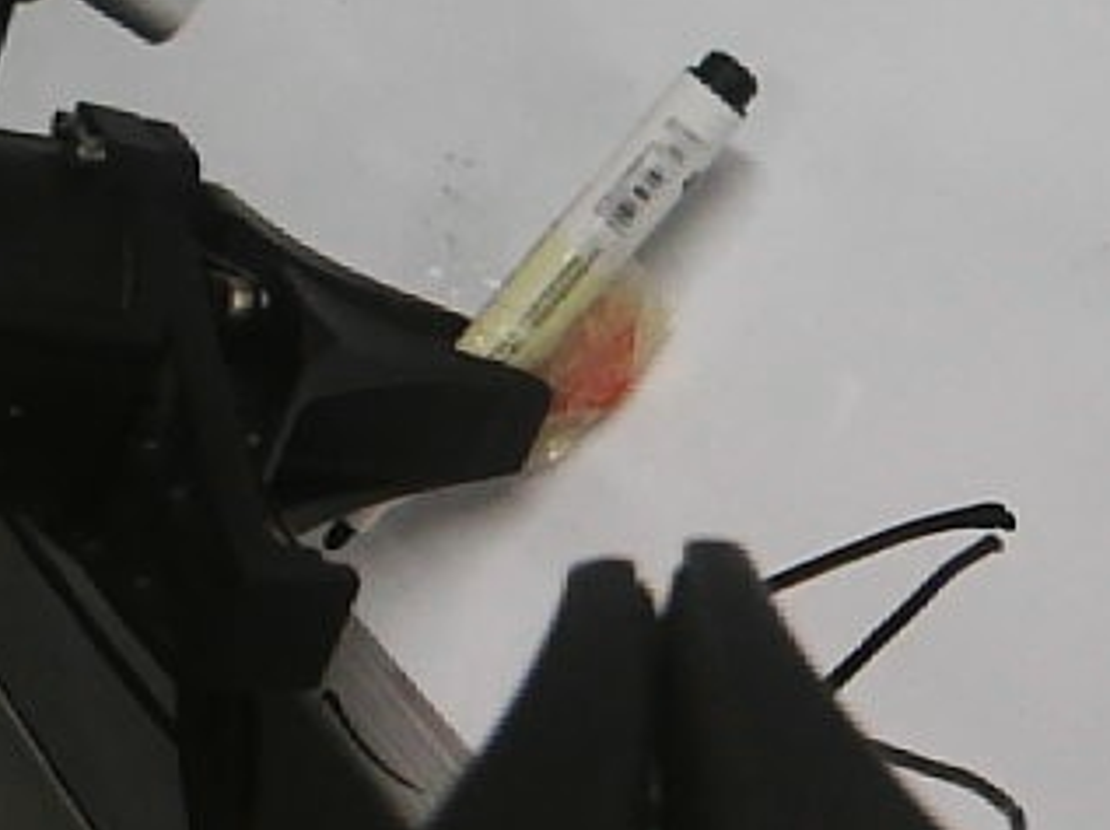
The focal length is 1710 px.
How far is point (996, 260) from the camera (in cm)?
33.5
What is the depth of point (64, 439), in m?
0.272
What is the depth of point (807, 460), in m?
0.338
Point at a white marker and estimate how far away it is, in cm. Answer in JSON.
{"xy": [691, 127], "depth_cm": 35.2}
